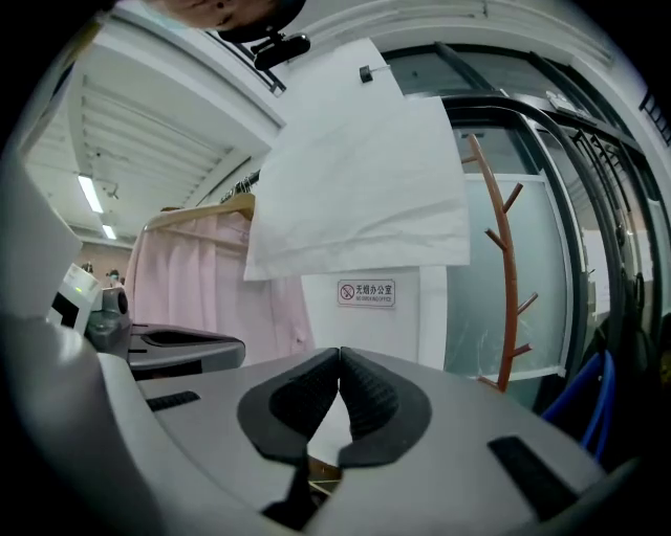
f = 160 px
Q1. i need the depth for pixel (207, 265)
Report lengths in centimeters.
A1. 29.2cm from the camera.

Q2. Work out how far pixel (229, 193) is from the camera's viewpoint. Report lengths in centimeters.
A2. It's about 42.8cm away.

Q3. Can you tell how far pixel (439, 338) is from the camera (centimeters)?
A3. Roughly 49.7cm from the viewpoint.

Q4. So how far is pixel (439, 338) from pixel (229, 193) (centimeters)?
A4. The distance is about 88.6cm.

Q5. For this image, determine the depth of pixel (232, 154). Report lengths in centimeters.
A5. About 125.5cm from the camera.

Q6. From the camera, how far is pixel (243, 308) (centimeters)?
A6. Approximately 36.1cm.

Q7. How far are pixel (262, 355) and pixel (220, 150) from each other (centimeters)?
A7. I'd say 205.0cm.

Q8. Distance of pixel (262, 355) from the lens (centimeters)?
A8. I'd say 37.9cm.

